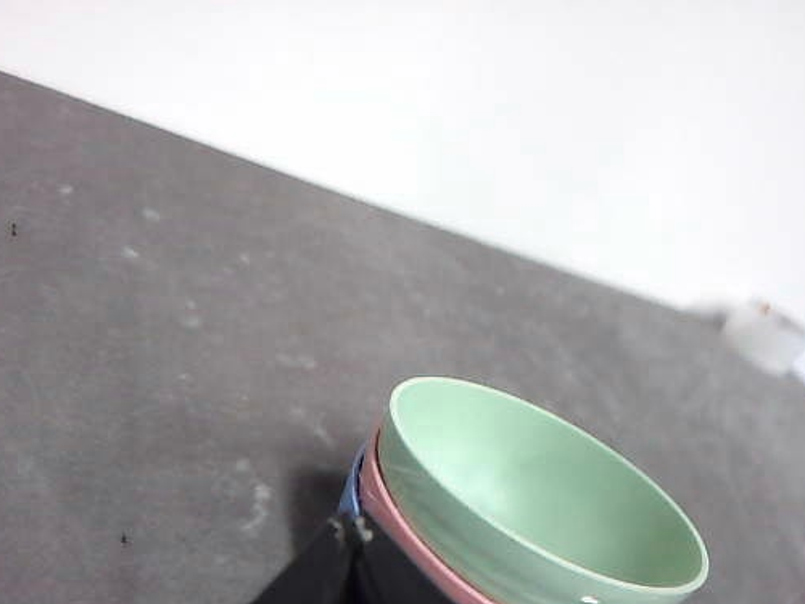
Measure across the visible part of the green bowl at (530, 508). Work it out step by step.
True span ≈ 13.6 cm
Opposite edges: (384, 418), (679, 603)
Span in the image = √((679 - 384)² + (603 - 418)²) = 348 px
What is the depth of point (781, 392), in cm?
100.3
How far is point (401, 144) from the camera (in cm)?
83.9
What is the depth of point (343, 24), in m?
0.743
